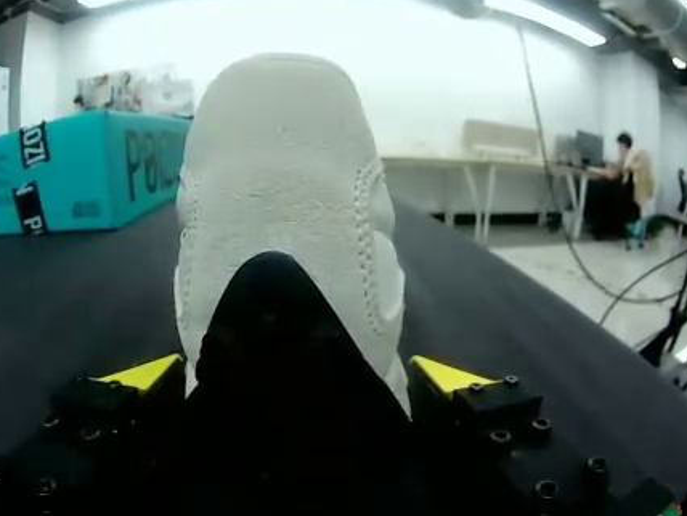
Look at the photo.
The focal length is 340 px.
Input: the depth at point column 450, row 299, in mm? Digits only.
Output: 222
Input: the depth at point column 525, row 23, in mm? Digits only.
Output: 2839
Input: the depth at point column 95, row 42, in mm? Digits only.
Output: 2238
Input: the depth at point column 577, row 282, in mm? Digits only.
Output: 2106
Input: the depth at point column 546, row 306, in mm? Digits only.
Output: 209
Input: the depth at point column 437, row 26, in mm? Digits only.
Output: 2756
